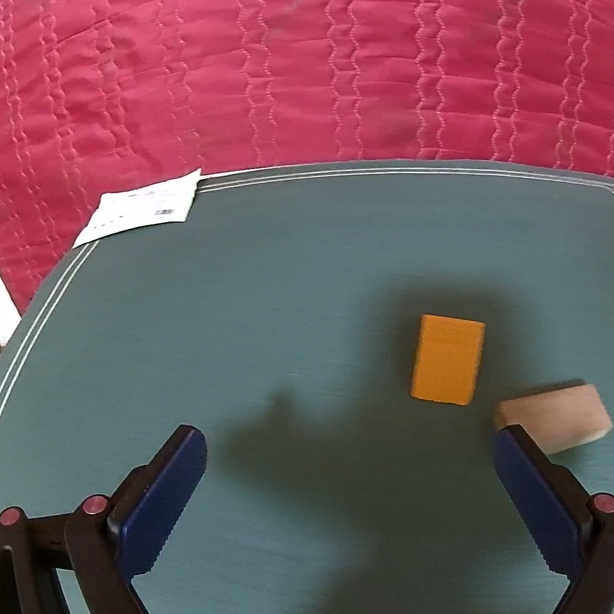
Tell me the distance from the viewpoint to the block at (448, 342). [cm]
16.9 centimetres
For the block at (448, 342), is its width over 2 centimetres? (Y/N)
Y
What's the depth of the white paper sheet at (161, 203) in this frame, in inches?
13.3 inches
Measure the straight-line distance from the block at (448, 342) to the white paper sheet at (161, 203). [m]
0.338 metres
